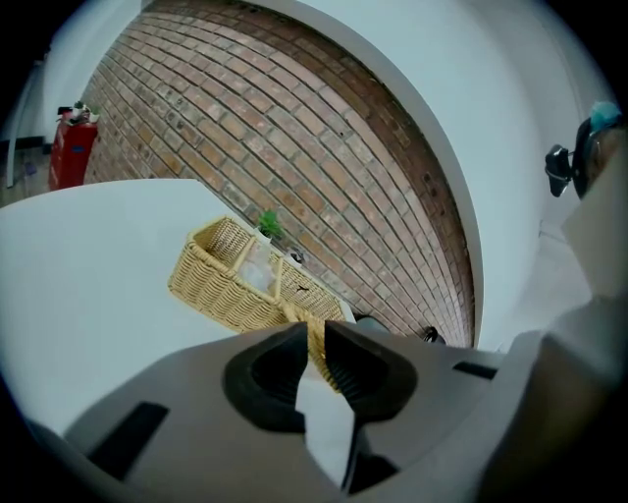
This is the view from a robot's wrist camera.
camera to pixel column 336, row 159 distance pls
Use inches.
17.2
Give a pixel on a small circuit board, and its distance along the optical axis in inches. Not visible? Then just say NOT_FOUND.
NOT_FOUND
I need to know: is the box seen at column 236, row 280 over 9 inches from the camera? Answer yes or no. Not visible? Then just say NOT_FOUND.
No.
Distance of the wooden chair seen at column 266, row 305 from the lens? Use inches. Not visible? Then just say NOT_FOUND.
NOT_FOUND
